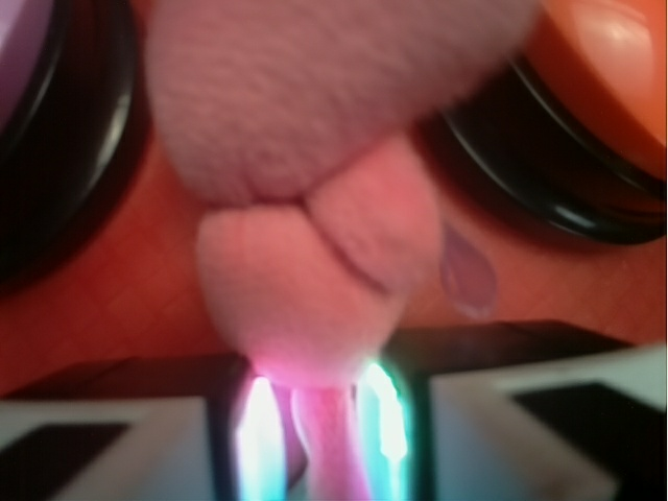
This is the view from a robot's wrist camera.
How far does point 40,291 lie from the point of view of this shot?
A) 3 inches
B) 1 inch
A)
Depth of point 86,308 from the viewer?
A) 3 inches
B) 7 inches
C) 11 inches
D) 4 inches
A)
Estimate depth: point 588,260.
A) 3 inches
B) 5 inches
A)
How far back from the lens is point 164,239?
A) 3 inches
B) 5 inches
A)
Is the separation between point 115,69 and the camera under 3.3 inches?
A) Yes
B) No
A)
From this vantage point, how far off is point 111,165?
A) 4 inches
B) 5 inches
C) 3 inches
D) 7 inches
C)
